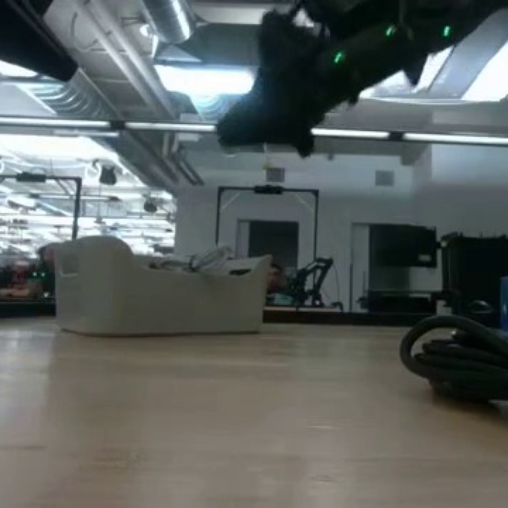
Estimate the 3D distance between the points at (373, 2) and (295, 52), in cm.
15.7
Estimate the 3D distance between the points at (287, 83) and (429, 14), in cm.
15.6
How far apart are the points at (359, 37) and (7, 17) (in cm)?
32.6
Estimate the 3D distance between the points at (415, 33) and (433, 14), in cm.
2.7
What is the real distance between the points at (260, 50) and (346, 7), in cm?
9.9
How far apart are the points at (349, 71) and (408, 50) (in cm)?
6.6
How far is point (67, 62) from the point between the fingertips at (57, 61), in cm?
0.6
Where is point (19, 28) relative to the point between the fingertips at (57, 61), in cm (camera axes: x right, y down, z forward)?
-0.9, -0.8, -1.4
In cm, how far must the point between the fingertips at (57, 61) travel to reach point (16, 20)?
2.1
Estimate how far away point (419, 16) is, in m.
0.44
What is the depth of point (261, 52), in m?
0.50
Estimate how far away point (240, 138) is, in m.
0.47
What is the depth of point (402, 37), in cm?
45.1
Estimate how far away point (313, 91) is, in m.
0.44
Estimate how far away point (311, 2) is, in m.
0.49
